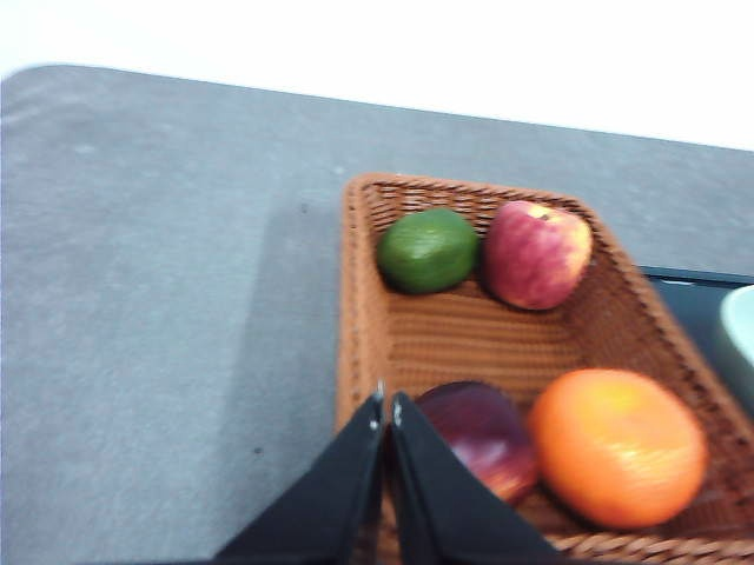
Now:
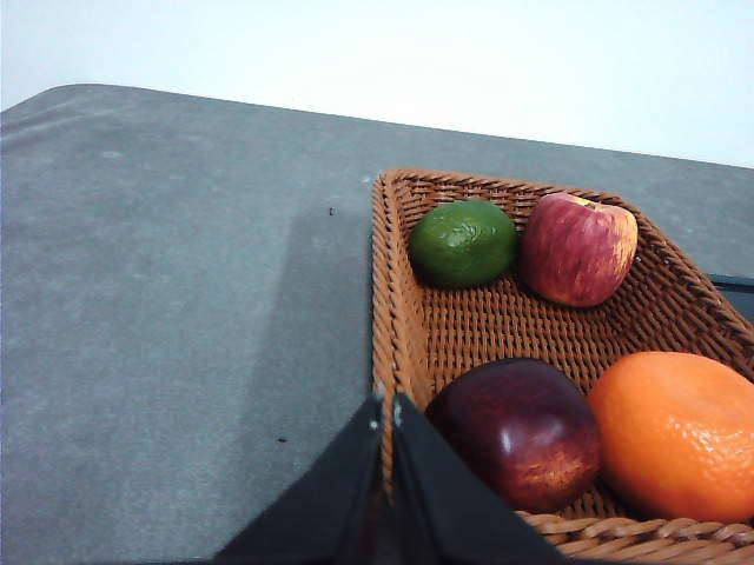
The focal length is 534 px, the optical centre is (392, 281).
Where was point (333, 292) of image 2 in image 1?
[306, 297]
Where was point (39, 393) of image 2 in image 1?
[31, 412]
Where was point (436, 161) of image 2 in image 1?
[408, 146]
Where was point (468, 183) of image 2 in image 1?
[434, 187]
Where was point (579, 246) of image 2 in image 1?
[534, 258]
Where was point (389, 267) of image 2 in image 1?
[353, 289]
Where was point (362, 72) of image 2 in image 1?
[335, 52]
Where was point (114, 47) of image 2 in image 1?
[82, 27]
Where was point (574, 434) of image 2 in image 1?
[510, 458]
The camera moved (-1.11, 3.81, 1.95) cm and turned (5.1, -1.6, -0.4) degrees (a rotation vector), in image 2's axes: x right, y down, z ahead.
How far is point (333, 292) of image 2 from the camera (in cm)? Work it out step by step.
Same point in image 1: (306, 297)
Lens distortion: small
With the camera's turn undone = (306, 297) rotated by (-5.1, 1.6, 0.4) degrees = (320, 344)
Disparity in y = 344 - 292 = 52 px
Pixels from centre = 344 - 281 = 63 px
Depth = (focal length * move down - pixels from centre * move ahead) / disparity = (534 * 3.81 - 63 * 1.95) / 52 = (2034.54 - 122.85) / 52 = 1911.69 / 52 = 36.8 cm
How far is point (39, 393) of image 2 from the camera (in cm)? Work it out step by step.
Same point in image 1: (31, 412)
Lens distortion: small
With the camera's turn undone = (31, 412) rotated by (-5.1, 1.6, 0.4) degrees = (42, 458)
Disparity in y = 458 - 393 = 65 px
Pixels from centre = 458 - 281 = 177 px
Depth = (focal length * move down - pixels from centre * move ahead) / disparity = (534 * 3.81 - 177 * 1.95) / 65 = (2034.54 - 345.15) / 65 = 1689.39 / 65 = 26.0 cm
